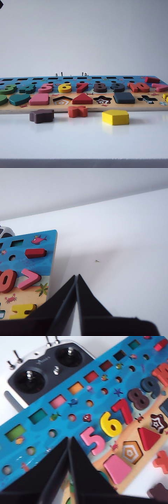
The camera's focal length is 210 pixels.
<question>Quick one: depth of the surface at <149, 468> (inches)? Leave out the unit.</question>
<answer>14.4</answer>
<question>Quick one: depth of the surface at <4, 364> (inches)? Leave out the unit.</question>
<answer>17.6</answer>
<question>Quick one: depth of the surface at <160, 465> (inches)? Leave out the unit.</question>
<answer>14.3</answer>
<question>Quick one: depth of the surface at <26, 398> (inches)? Leave out the unit.</question>
<answer>13.1</answer>
